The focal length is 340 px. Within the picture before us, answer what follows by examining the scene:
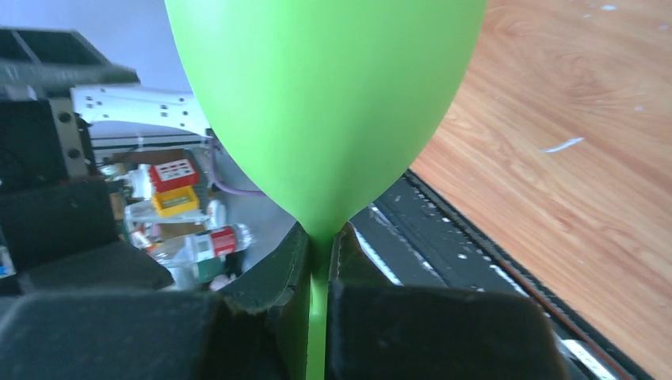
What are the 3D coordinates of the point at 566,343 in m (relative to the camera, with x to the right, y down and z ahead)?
(0.213, 0.141, 0.306)

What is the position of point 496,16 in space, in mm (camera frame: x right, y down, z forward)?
(153, -160, 314)

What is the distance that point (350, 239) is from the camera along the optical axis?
0.113 meters

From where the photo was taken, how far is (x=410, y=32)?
7.8 centimetres

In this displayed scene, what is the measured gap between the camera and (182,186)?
33.03 inches

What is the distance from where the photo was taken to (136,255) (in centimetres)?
18.4

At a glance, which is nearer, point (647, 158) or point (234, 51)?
point (234, 51)

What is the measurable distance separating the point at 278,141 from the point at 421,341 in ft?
0.229

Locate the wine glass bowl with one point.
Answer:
[325, 104]

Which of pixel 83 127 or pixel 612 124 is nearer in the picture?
pixel 83 127

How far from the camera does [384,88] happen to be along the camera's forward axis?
0.084 metres

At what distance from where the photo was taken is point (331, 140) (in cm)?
9.0

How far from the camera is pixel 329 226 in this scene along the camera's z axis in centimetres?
11.2

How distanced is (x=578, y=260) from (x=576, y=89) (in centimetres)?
14.4

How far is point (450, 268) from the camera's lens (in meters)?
0.389

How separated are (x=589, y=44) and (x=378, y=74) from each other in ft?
0.910

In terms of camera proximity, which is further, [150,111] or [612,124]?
[150,111]

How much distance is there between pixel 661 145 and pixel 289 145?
0.948ft
